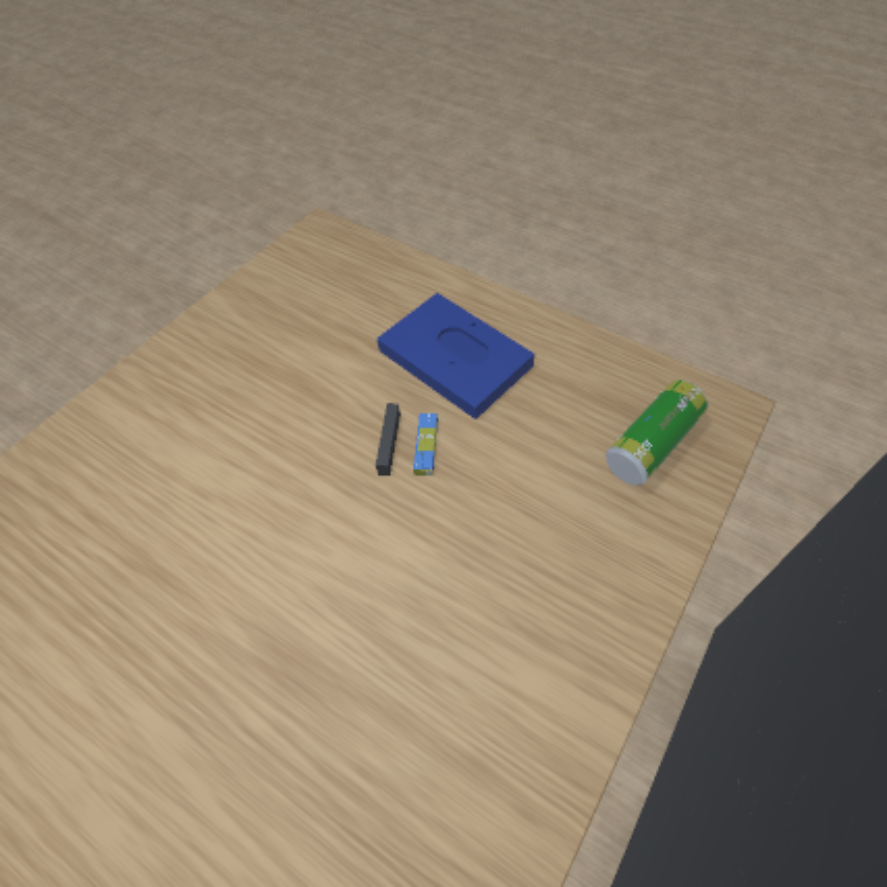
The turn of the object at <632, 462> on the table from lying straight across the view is 46°.
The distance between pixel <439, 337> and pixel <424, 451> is 0.17 m.
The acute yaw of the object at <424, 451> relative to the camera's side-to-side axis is 86°.
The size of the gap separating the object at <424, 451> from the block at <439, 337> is 0.03 m.
